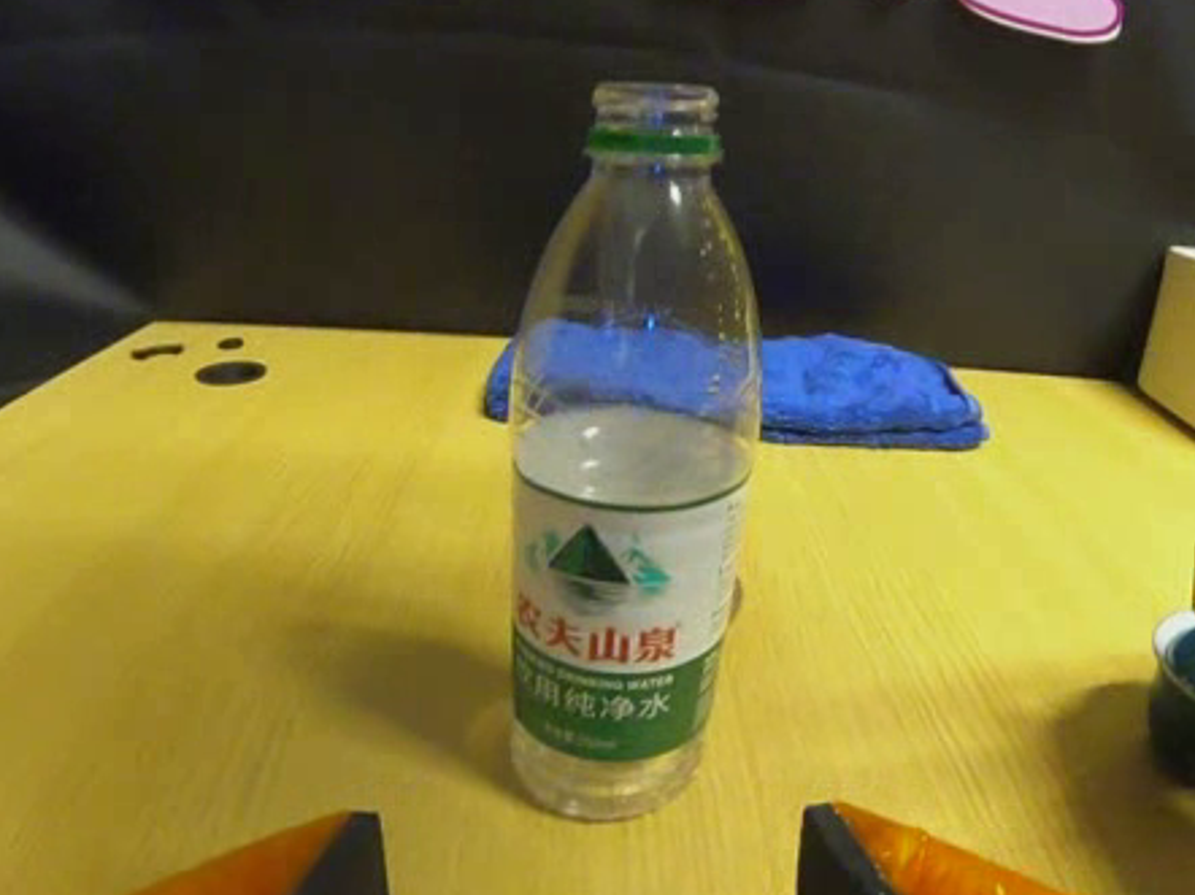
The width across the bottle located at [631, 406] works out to 0.06 m.
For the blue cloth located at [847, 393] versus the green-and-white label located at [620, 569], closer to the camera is the green-and-white label.
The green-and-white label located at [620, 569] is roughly 0.05 m across.
